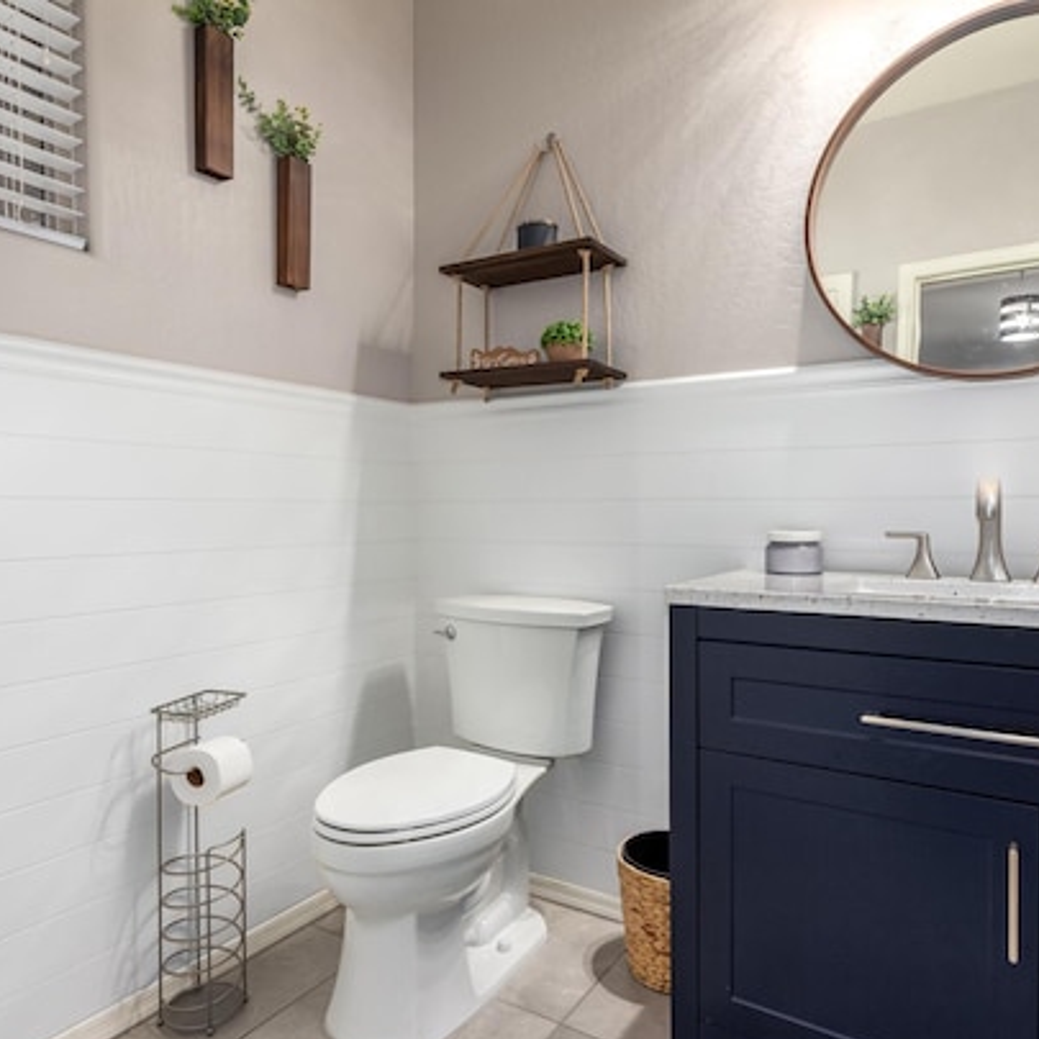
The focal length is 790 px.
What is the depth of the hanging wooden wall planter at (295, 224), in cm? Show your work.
Endpoints: (293, 156), (293, 292)
True span: about 33.4 cm
Span in the image = 292 - 156 = 136 px
Depth = focal length * true span / span in the image = 790 * 33.4 / 136 = 194.0 cm
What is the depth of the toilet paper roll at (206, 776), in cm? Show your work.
Endpoints: (163, 779), (251, 750)
True span: about 18.5 cm
Span in the image = sqrt((251 - 163)^2 + (779 - 750)^2) = 93 px
Depth = focal length * true span / span in the image = 790 * 18.5 / 93 = 157.2 cm
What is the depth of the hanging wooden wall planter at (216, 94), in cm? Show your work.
Endpoints: (213, 27), (215, 180)
True span: about 33.3 cm
Span in the image = sqrt((215 - 213)^2 + (180 - 27)^2) = 153 px
Depth = focal length * true span / span in the image = 790 * 33.3 / 153 = 171.9 cm
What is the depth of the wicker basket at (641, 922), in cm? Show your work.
Endpoints: (645, 830), (648, 990)
True span: about 35.3 cm
Span in the image = sqrt((648 - 645)^2 + (990 - 830)^2) = 160 px
Depth = focal length * true span / span in the image = 790 * 35.3 / 160 = 174.3 cm
